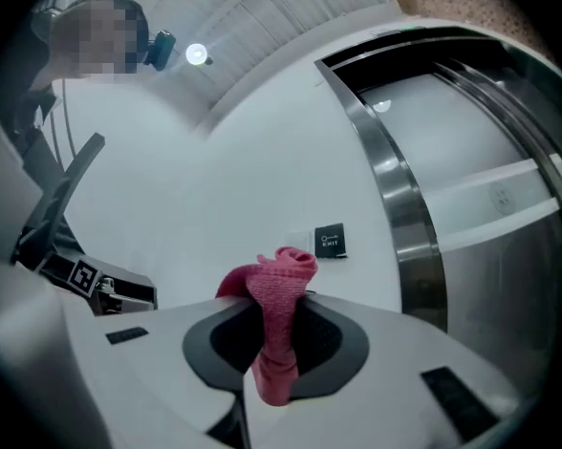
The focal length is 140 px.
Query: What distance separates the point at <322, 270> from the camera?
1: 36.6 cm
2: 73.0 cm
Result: 1
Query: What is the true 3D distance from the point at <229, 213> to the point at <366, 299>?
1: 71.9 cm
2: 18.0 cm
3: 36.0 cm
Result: 1
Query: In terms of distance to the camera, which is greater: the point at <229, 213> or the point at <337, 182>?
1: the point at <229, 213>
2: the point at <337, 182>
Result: 1
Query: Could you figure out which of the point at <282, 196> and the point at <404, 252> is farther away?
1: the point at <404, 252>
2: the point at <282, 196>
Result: 2
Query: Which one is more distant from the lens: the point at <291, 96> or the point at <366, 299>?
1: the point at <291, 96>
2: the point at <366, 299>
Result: 1
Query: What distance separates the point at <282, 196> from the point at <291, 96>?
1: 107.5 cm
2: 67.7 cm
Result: 1
